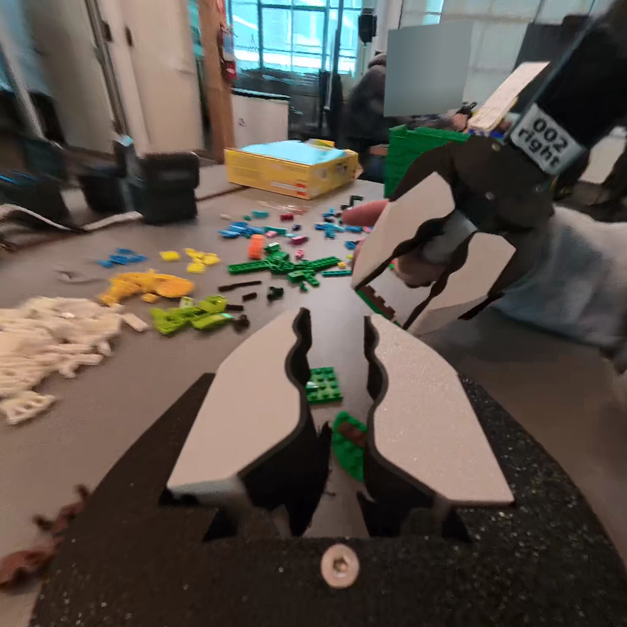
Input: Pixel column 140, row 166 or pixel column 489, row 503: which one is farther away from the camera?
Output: pixel column 140, row 166
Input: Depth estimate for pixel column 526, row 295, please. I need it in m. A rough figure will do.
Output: 0.3
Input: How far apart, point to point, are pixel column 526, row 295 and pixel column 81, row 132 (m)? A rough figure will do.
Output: 5.4
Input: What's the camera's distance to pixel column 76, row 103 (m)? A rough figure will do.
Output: 4.2
